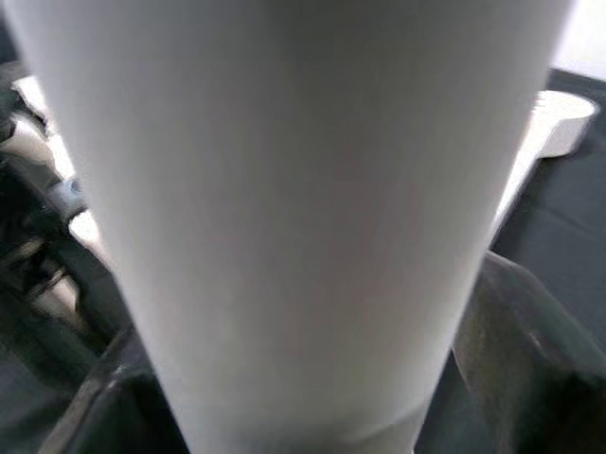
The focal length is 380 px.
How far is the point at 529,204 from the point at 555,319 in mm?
239

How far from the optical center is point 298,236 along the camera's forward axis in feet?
0.15

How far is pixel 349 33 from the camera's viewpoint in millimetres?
36

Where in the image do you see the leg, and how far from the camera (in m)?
(294, 209), 0.045 m

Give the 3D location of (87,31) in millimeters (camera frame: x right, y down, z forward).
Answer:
(-22, -19, 39)

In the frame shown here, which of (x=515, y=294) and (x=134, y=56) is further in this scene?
(x=515, y=294)

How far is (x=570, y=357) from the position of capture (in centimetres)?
5.7

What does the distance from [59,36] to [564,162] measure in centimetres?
35.3

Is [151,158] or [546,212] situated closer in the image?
[151,158]

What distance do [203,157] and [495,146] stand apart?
35 millimetres

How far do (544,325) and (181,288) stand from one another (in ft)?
0.18

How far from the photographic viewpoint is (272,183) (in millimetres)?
44

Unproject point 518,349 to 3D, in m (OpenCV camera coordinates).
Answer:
(0.035, 0.020, 0.062)

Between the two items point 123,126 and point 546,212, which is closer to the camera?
point 123,126

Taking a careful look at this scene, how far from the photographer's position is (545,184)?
0.28 m

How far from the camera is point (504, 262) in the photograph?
0.252 ft

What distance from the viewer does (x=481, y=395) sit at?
71 mm

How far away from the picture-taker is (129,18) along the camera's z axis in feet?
0.12
